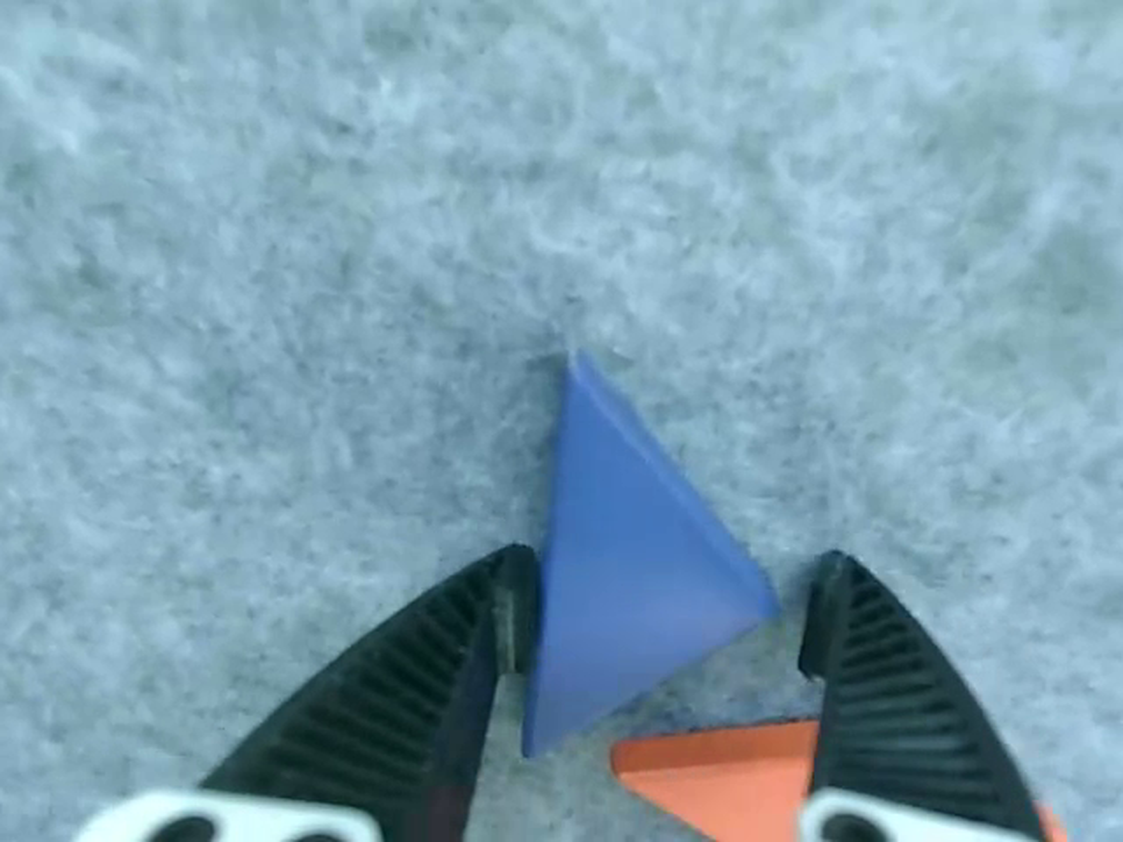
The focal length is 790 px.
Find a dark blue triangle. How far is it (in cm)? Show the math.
Location: (629, 562)
Opposite edges: (545, 554), (765, 579)
Size in the image = √((765 - 545)² + (579 - 554)²) = 221 px
Real size ≈ 3.0 cm
Depth = focal length · real size / size in the image = 790 · 3.0 / 221 = 10.7 cm
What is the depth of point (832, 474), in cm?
11.0
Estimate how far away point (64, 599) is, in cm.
12.4
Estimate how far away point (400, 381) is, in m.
0.108
